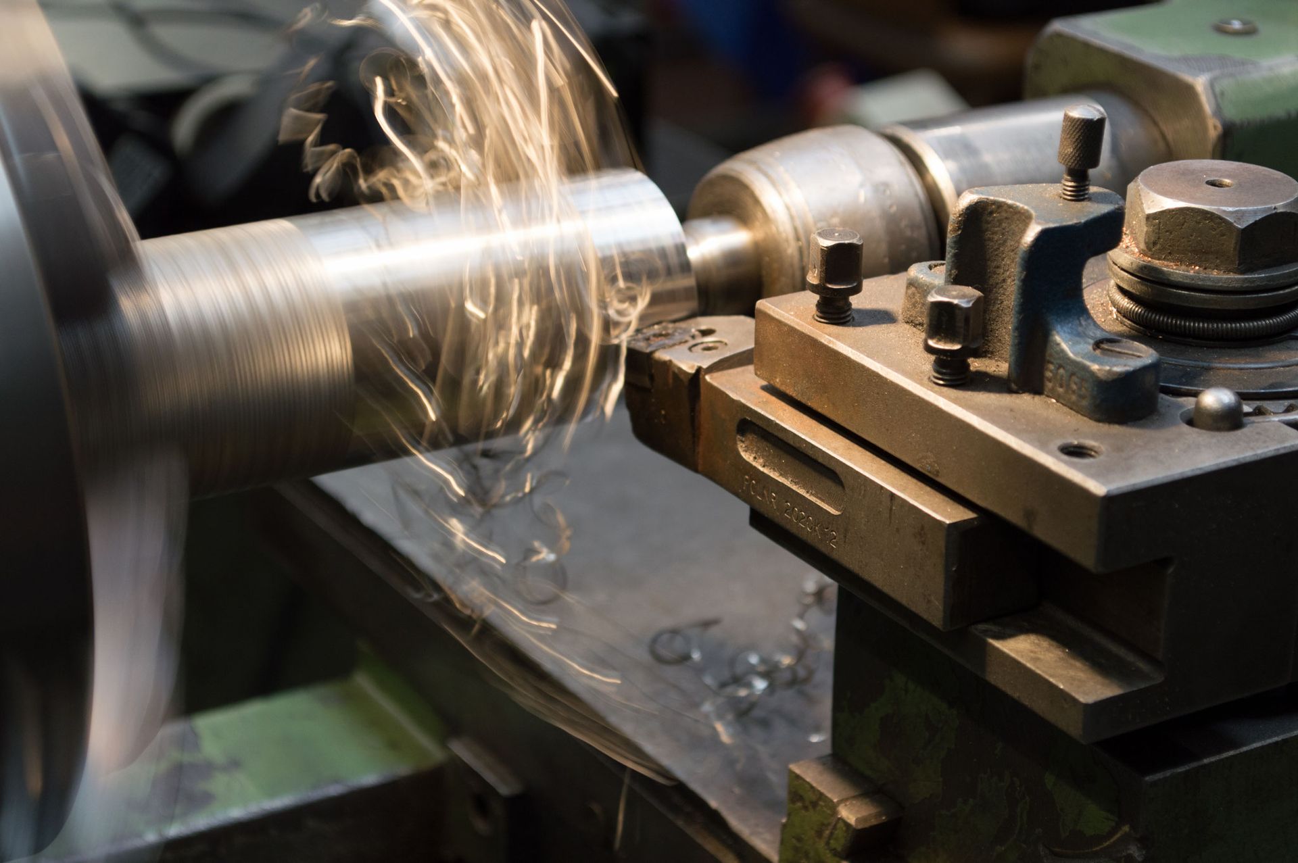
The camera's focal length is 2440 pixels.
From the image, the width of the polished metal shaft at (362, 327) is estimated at 5.9 cm.
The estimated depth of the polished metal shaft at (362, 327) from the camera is 57.6 cm.
